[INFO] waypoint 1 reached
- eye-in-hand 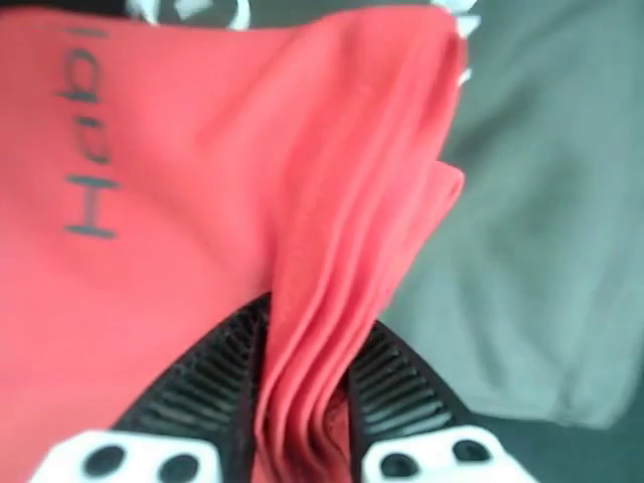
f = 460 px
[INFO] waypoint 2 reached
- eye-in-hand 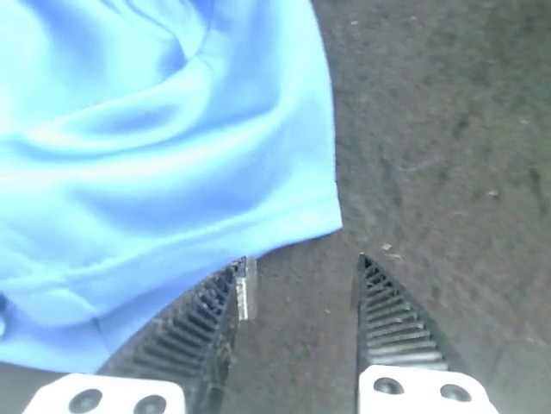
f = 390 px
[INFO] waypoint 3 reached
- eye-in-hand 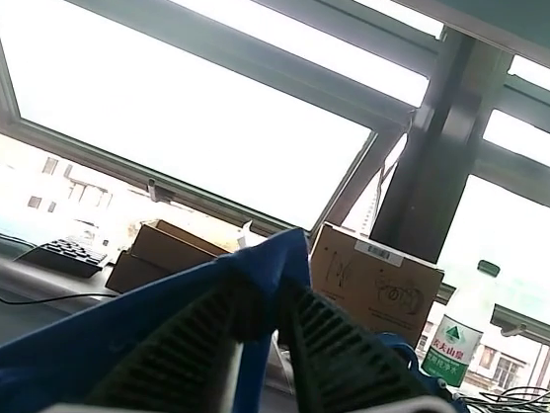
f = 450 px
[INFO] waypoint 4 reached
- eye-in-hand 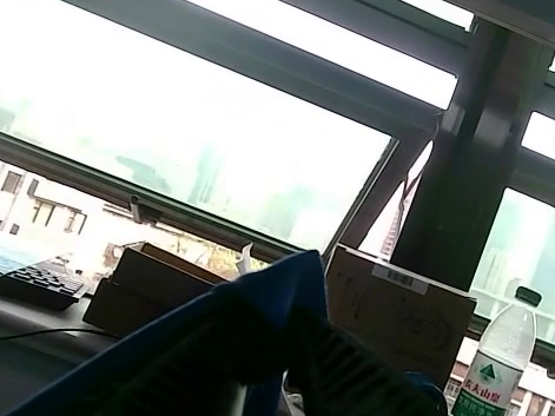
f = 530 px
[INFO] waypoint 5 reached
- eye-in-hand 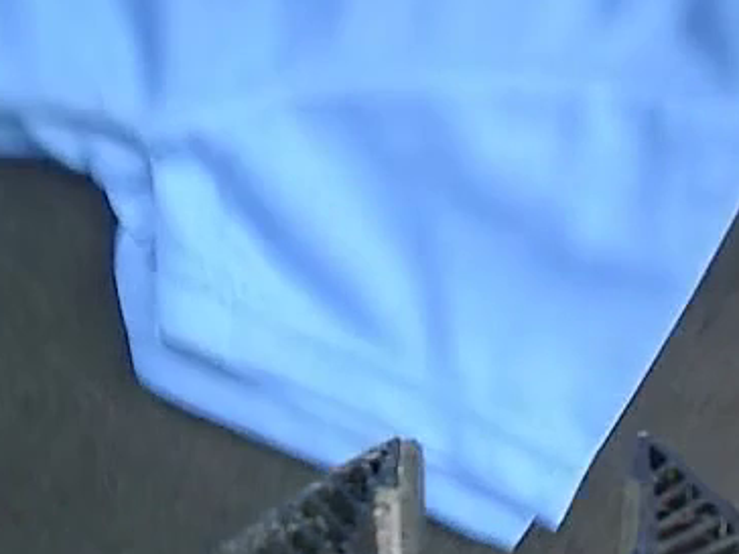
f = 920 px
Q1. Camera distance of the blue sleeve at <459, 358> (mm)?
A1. 220 mm

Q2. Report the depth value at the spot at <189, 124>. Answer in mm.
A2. 213 mm

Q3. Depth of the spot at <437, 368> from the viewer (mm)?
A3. 221 mm

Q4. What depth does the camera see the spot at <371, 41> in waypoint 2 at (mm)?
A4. 156 mm

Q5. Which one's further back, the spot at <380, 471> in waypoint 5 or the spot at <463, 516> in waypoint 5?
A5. The spot at <463, 516> in waypoint 5

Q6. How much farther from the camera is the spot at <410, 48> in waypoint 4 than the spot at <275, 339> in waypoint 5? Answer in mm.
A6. 582 mm

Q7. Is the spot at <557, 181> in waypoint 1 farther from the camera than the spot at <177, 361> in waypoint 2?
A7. Yes

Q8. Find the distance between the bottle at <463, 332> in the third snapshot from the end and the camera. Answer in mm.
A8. 681 mm

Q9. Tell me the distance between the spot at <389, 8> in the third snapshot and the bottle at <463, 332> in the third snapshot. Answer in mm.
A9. 538 mm

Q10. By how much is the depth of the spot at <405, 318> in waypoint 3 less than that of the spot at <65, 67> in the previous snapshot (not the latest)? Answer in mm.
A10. 254 mm

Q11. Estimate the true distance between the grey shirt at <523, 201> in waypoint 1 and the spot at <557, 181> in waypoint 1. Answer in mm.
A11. 14 mm

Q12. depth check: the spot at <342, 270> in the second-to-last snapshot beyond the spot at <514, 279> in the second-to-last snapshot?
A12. No

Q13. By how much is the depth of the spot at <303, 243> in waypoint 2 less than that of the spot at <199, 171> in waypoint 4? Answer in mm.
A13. 877 mm

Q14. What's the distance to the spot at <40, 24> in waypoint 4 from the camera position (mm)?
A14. 871 mm

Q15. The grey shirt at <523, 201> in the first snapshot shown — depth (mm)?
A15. 165 mm

